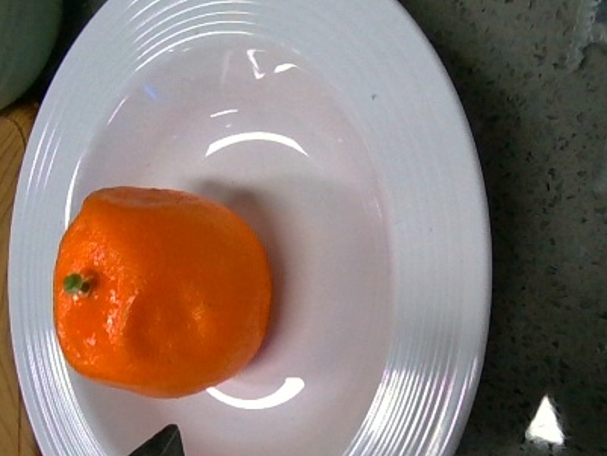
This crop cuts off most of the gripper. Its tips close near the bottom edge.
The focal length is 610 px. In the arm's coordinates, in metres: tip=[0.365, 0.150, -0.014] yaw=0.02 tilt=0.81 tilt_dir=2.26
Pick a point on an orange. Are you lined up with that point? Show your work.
Orange: pixel (161, 287)
Going straight down, the gripper lands at: (547, 410)
Offset right in the image ~ -0.096 m
Offset up in the image ~ 0.033 m
Image right, in the arm's axes = (cos(yaw), sin(yaw)) = (cos(0.02), sin(0.02)) = (1.000, 0.020)
Image up, in the arm's axes = (-sin(yaw), cos(yaw)) = (-0.020, 1.000)
Move = offset right * image right + offset up * image up = -0.096 * (1.000, 0.020) + 0.033 * (-0.020, 1.000) = (-0.097, 0.031) m
Goal = tip + move = (0.365, 0.150) + (-0.097, 0.031) = (0.268, 0.181) m
Length of the move = sqrt((-0.097)**2 + 0.031**2) = 0.102 m
Lined up (within 0.02 m)? 0.102 >= 0.02, so no
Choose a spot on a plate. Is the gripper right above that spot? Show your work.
Plate: pixel (252, 74)
Going straight down, the gripper lands at: (547, 410)
Offset right in the image ~ -0.090 m
Offset up in the image ~ 0.107 m
Image right, in the arm's axes = (cos(yaw), sin(yaw)) = (cos(0.02), sin(0.02)) = (1.000, 0.020)
Image up, in the arm's axes = (-sin(yaw), cos(yaw)) = (-0.020, 1.000)
Move = offset right * image right + offset up * image up = -0.090 * (1.000, 0.020) + 0.107 * (-0.020, 1.000) = (-0.092, 0.105) m
Goal = tip + move = (0.365, 0.150) + (-0.092, 0.105) = (0.273, 0.255) m
Length of the move = sqrt((-0.092)**2 + 0.105**2) = 0.140 m
Lined up (within 0.02 m)? 0.140 >= 0.02, so no
